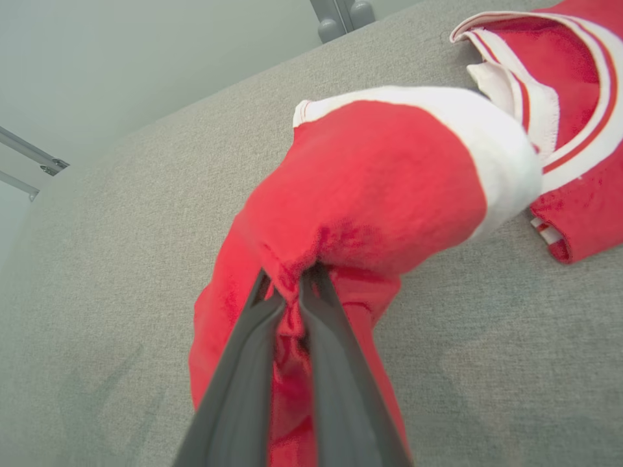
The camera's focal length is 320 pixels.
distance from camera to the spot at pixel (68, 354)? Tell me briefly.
The spot at pixel (68, 354) sits 33.0 centimetres from the camera.

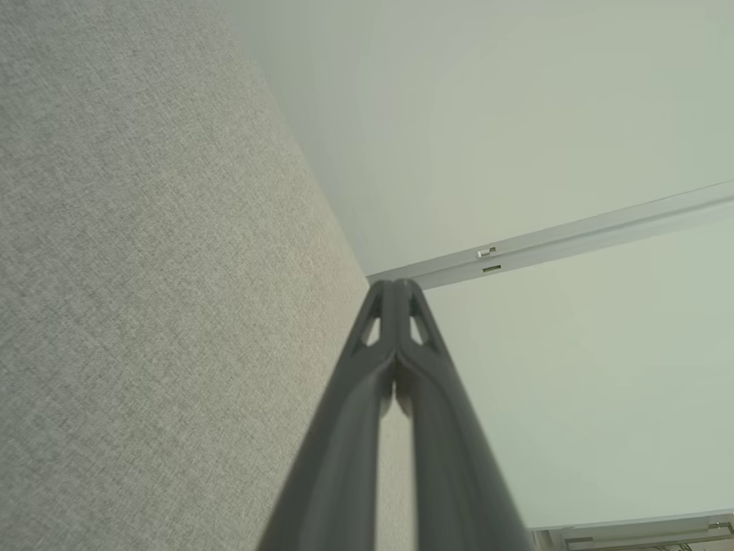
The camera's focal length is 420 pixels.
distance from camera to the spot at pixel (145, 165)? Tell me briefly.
The spot at pixel (145, 165) sits 21.4 centimetres from the camera.

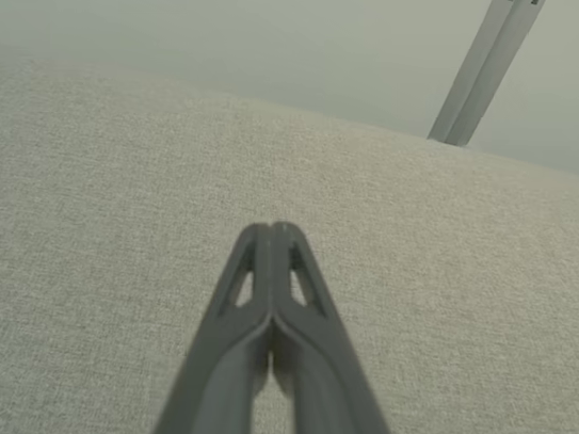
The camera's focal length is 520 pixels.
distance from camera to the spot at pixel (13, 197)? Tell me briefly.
The spot at pixel (13, 197) sits 27.9 centimetres from the camera.

